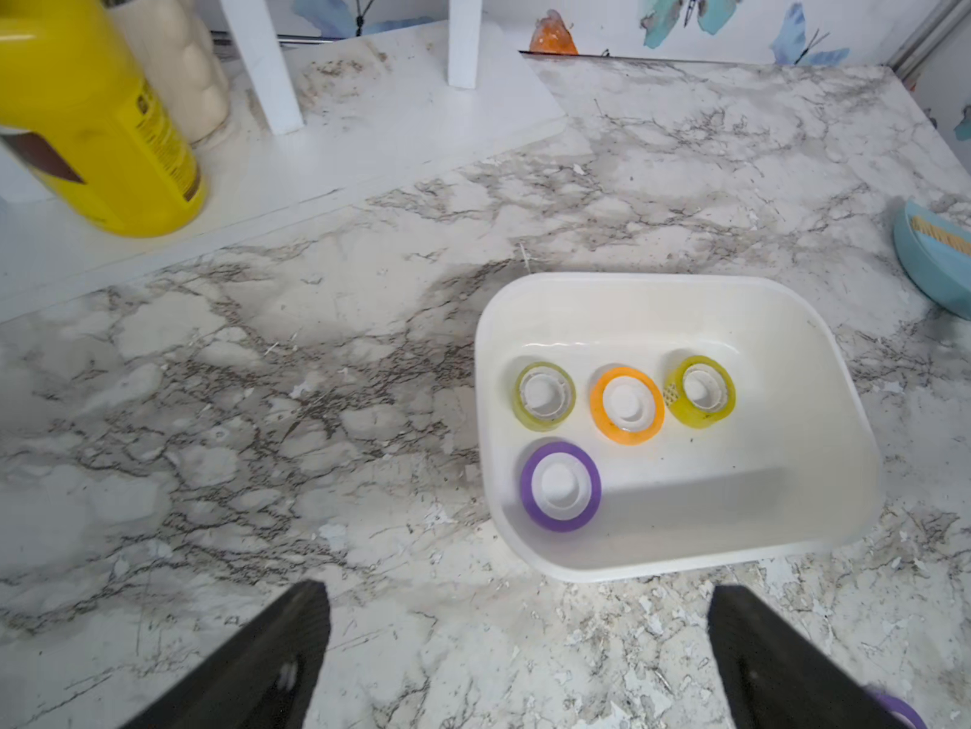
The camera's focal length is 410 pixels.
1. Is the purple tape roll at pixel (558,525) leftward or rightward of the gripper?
The answer is right.
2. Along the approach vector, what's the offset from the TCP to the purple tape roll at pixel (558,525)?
It's 12.5 cm.
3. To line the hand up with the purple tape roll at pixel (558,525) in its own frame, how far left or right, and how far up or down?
You'd move 2.6 cm to the right and 10.7 cm down.
